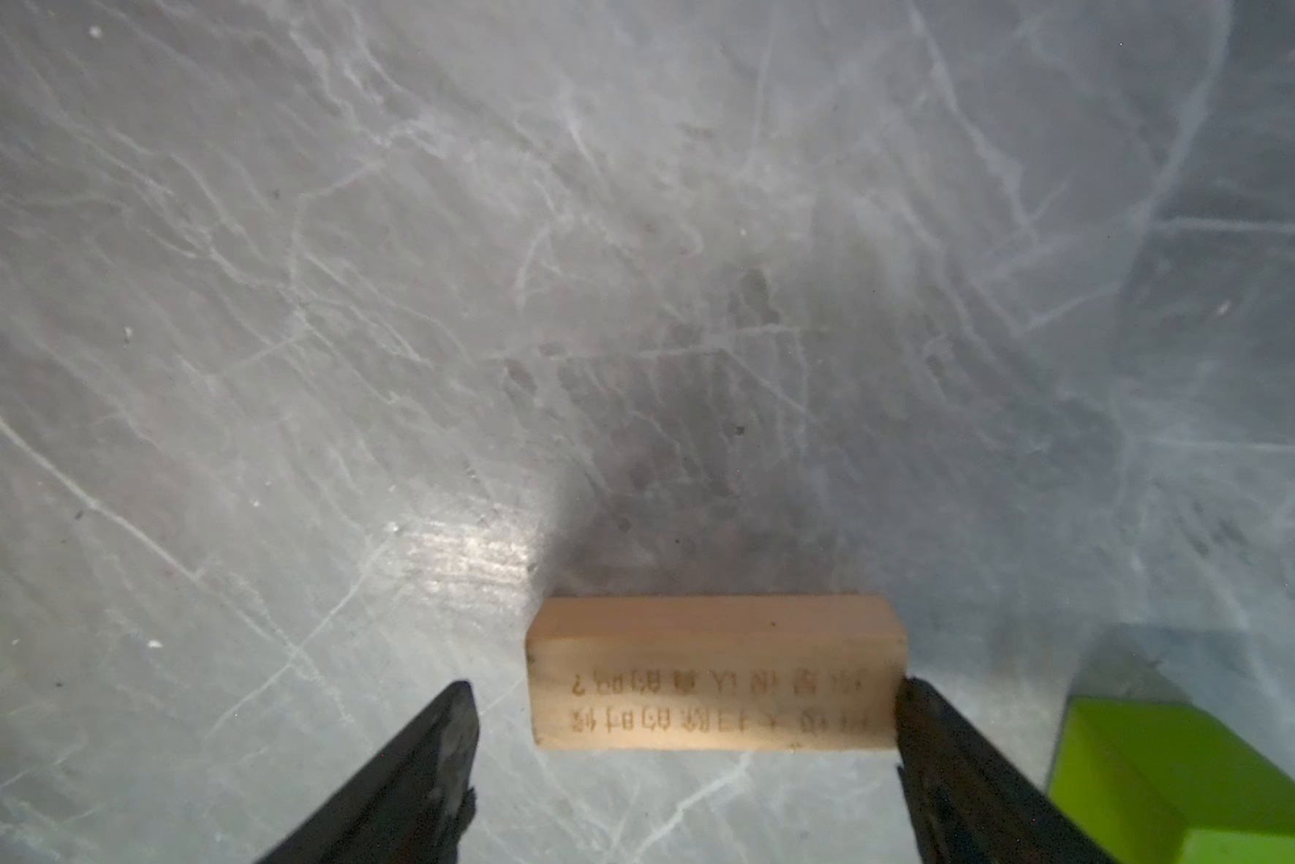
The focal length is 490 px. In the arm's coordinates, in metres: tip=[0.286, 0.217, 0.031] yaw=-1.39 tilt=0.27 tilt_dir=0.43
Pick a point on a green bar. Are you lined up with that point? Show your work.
Green bar: pixel (1185, 791)
Going straight down, the gripper lands at: (682, 686)
Error right in the image ≈ 0.093 m
Error up in the image ≈ -0.012 m
Image right, in the arm's axes = (cos(yaw), sin(yaw)) = (cos(-1.39), sin(-1.39)) = (0.180, -0.984)
Image up, in the arm's axes = (-sin(yaw), cos(yaw)) = (0.984, 0.180)
Move = error right × image right + error up × image up = 0.093 × (0.180, -0.984) + (-0.012) × (0.984, 0.180) = (0.005, -0.094) m
Target = tip + move = (0.286, 0.217) + (0.005, -0.094) = (0.291, 0.123) m
Distance to move = √(0.005² + (-0.094)²) = 0.094 m
Lined up (within 0.02 m)? 0.094 ≥ 0.02, so no
